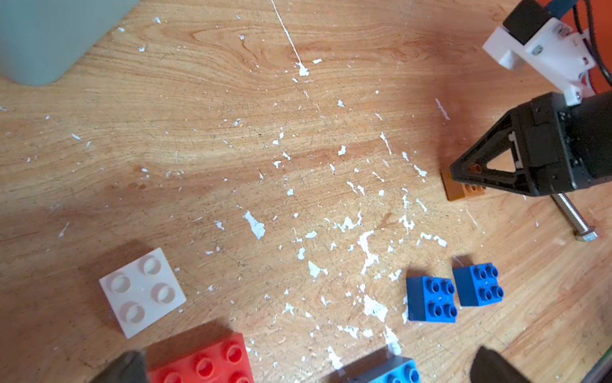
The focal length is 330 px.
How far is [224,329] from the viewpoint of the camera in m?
0.206

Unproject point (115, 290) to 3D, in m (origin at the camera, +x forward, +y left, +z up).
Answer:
(0.168, 0.097, -0.047)

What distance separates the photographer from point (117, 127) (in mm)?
209

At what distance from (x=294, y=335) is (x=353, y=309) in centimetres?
5.1

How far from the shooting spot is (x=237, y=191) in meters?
0.234

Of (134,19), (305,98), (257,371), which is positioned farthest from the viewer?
(305,98)

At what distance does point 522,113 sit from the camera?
0.829ft

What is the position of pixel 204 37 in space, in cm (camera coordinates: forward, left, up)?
(25.6, 8.1, 11.5)

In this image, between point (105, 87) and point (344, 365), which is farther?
point (344, 365)

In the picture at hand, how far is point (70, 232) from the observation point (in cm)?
18.3

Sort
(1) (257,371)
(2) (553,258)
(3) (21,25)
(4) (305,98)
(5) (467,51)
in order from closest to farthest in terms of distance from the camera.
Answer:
(3) (21,25) → (1) (257,371) → (4) (305,98) → (2) (553,258) → (5) (467,51)

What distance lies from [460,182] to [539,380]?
18.9cm

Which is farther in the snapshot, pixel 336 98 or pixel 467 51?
pixel 467 51

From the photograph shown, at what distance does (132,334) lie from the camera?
16.8 cm

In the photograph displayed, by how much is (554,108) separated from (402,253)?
14.9 cm

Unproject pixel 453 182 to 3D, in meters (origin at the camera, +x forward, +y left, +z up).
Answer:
(0.323, -0.144, 0.009)

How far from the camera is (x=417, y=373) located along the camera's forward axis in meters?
0.233

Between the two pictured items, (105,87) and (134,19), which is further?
(134,19)

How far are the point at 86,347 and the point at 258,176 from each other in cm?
13.7

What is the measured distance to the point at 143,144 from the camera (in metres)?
0.214

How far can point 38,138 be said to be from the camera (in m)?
0.188

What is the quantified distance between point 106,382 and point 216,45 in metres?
0.236

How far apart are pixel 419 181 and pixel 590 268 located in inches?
10.86
